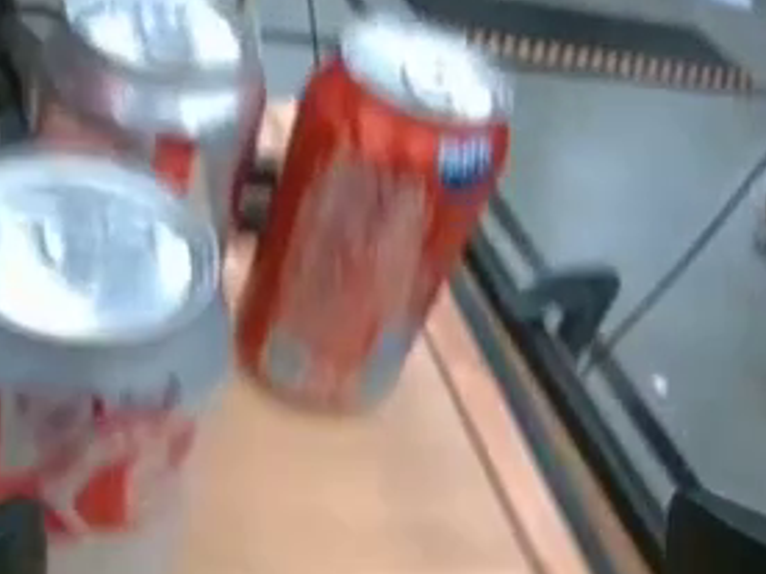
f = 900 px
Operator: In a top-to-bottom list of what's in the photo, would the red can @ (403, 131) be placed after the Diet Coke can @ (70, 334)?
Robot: no
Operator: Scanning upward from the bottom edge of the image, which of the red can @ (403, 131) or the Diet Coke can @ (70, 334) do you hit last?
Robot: the red can
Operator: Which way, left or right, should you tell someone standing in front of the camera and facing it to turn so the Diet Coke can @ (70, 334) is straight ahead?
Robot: right
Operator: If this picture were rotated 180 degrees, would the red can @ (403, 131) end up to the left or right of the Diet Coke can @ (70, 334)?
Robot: left
